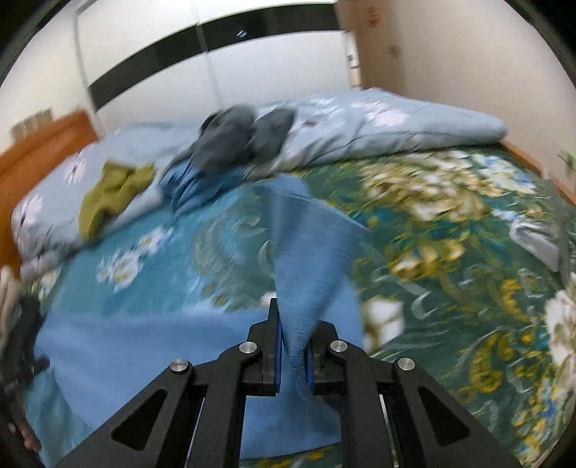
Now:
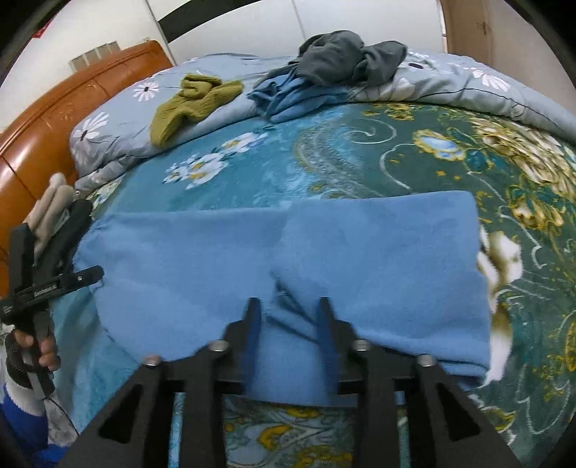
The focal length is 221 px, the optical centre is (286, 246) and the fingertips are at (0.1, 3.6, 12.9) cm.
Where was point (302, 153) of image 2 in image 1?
[198, 254]
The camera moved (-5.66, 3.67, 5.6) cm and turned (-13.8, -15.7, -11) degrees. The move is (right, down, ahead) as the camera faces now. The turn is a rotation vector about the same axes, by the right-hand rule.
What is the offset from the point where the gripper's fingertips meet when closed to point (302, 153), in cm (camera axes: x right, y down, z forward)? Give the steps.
In image 1: (198, 254)
Lens distortion: too large to triangulate
Depth: about 27.2 cm
Right of the camera: about 2.1 cm
Down from the camera: about -12.1 cm
From the fingertips = (right, down, depth) - fingertips = (2.1, -12.1, 27.2) - (0.1, 3.6, 12.9) = (2.0, -15.7, 14.3) cm
Is that point where the fingertips would close? no
